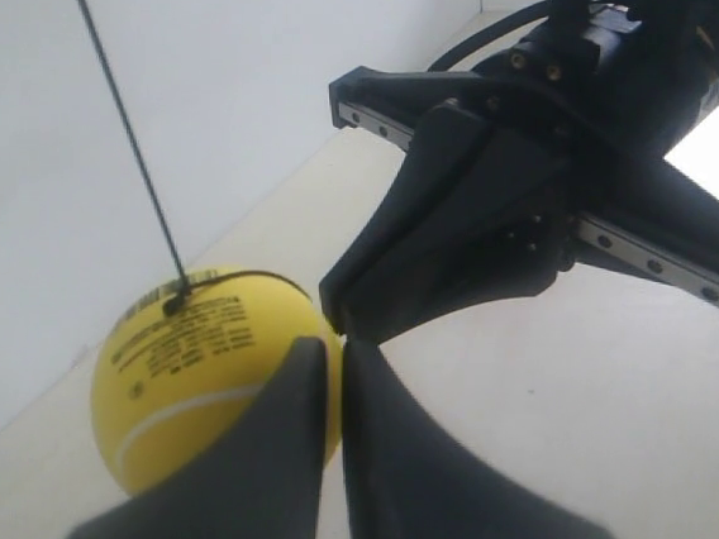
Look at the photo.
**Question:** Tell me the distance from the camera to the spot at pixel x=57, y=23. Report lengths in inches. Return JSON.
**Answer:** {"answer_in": 16.2}

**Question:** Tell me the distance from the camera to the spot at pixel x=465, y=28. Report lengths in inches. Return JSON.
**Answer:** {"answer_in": 40.2}

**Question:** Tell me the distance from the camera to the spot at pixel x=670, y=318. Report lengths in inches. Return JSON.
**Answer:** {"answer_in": 16.8}

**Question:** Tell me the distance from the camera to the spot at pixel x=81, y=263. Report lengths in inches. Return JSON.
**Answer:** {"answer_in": 18.9}

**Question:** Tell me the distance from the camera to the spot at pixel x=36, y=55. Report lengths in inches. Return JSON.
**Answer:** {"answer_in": 15.9}

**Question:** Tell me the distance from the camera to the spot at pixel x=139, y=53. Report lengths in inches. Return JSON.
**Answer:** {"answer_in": 18.8}

